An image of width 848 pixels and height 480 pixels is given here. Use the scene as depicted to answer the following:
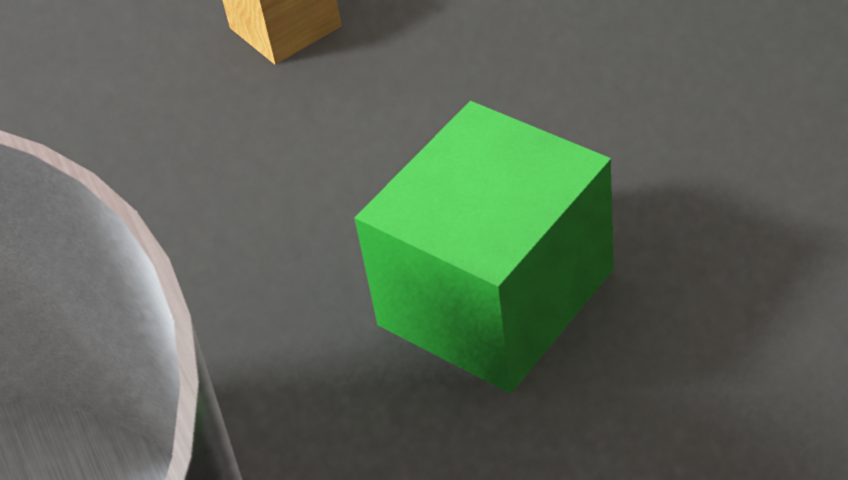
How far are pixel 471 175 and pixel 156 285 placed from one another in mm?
101

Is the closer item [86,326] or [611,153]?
[86,326]

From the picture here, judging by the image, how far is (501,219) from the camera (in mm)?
336

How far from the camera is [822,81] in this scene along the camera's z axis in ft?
1.352

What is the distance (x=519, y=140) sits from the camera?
0.353m

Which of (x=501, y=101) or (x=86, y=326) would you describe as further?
(x=501, y=101)

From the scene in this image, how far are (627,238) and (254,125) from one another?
0.384ft

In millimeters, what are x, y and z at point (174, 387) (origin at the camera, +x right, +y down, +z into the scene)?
(-53, 31, 309)

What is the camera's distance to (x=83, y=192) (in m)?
0.280

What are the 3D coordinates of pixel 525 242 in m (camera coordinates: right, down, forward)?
(0.023, 0.001, 0.330)

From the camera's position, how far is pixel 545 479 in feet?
1.093

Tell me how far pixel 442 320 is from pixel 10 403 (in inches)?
4.30

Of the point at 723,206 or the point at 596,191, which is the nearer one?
the point at 596,191

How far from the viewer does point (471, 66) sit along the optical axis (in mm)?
434

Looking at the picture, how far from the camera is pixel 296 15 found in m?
0.439

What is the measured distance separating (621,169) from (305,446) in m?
0.118

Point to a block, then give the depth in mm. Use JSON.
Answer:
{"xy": [489, 243], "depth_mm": 331}

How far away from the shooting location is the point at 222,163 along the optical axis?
417 millimetres
